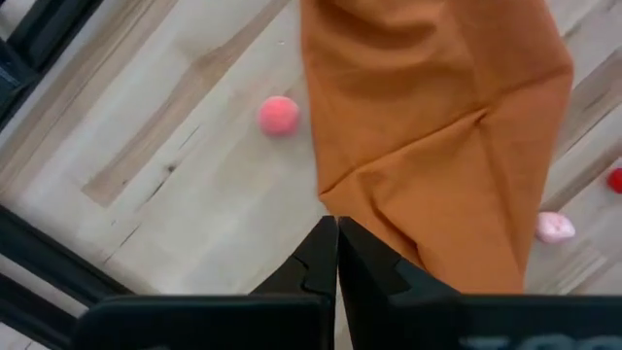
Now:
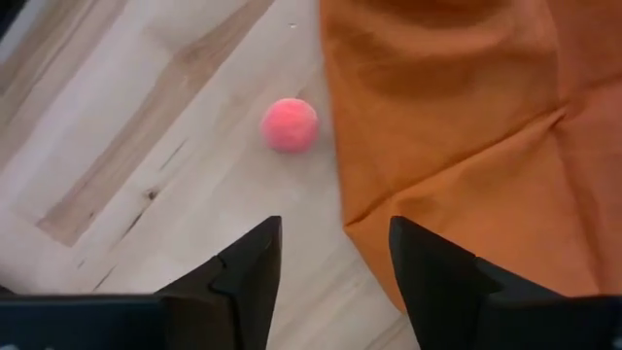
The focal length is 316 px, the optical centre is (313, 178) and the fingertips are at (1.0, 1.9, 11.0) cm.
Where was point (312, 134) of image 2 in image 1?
[295, 123]
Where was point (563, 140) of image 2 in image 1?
[484, 132]
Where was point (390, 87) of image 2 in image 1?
[352, 90]
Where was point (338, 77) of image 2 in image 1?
[315, 81]
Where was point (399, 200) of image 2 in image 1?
[359, 174]
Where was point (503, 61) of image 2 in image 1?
[435, 73]
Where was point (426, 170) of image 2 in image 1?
[379, 152]
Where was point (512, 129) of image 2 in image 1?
[444, 124]
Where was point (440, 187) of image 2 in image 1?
[390, 164]
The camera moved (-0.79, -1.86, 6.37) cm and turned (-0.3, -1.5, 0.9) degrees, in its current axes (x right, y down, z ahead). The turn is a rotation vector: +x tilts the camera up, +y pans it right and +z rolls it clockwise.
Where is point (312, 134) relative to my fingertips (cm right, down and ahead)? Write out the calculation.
Same point in image 1: (295, 123)
Lens distortion: small, but the shift is too small to rely on once the turn is undone
Depth by eye ≈ 17.7 cm
Right of the camera = (x - centre x) × depth / focal length = (312 - 313) × 17.7 / 316 = -0.1 cm
Down from the camera = (y - centre y) × depth / focal length = (134 - 178) × 17.7 / 316 = -2.5 cm
From the fingertips = (right, down, depth) - fingertips = (-0.1, -2.5, 17.7) - (1.0, 1.9, 11.0) = (-1.1, -4.4, 6.7) cm
Would closing now pinch that exact spot? no
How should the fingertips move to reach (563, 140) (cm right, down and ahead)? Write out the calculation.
Same point in image 1: (484, 132)
Lens distortion: small
Without the rotation = (484, 132) rotated by (0.3, 1.5, -0.9) degrees = (494, 127)
Shift in x = 494 - 563 = -69 px
Pixels from centre = 494 - 313 = 181 px
Depth = (focal length × move right - pixels from centre × move ahead) / shift = (316 × (-0.79) - 181 × 6.37) / (-69) = (-249.64 - 1152.97) / (-69) = -1402.61 / (-69) = 20.3 cm
Right of the camera ≈ 16.3 cm
Down from the camera ≈ -2.4 cm
From the fingertips = (right, down, depth) - fingertips = (16.3, -2.4, 20.3) - (1.0, 1.9, 11.0) = (15.3, -4.3, 9.3) cm
Would closing now pinch that exact spot? no
